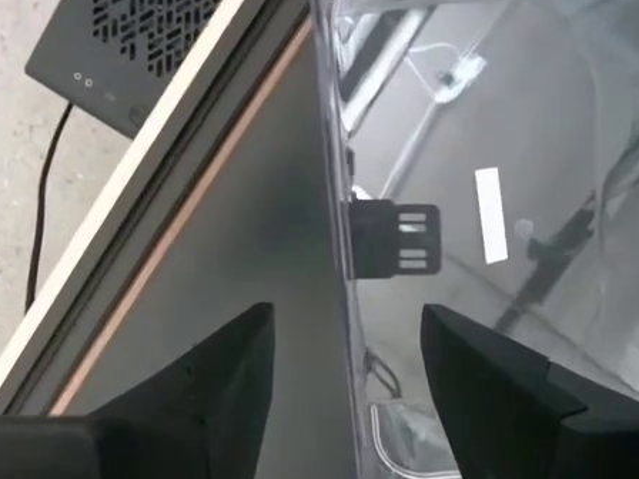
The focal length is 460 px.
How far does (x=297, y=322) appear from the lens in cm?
20.5

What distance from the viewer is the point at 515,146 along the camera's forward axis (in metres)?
0.20

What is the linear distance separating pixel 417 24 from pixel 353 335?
0.13 meters

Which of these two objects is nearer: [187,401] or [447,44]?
[187,401]

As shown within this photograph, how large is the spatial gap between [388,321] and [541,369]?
0.14 meters

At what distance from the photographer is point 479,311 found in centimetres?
20.4

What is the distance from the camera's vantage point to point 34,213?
868 mm

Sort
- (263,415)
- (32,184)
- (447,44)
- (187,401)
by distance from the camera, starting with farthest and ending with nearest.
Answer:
(32,184)
(447,44)
(263,415)
(187,401)

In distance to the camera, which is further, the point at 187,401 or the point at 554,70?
the point at 554,70

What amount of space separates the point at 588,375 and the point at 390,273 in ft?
0.33

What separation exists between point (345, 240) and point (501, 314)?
0.08 meters

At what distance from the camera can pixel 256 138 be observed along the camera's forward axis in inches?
7.69

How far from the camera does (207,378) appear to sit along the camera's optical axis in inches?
2.60

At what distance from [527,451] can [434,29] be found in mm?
170

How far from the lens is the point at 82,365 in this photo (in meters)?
0.20

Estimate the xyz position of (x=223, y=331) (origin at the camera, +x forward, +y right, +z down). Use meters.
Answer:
(0.085, -0.018, 0.017)

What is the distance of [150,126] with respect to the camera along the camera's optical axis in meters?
0.18

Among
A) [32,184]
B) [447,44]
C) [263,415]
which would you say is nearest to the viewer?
[263,415]

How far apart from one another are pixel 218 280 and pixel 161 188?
0.05 metres

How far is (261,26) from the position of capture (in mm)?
178

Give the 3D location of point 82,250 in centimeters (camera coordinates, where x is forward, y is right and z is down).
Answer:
(18.6, -9.7, 0.4)

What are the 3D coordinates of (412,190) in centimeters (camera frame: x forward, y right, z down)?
(19.8, 4.0, -2.1)

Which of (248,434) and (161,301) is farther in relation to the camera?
(161,301)
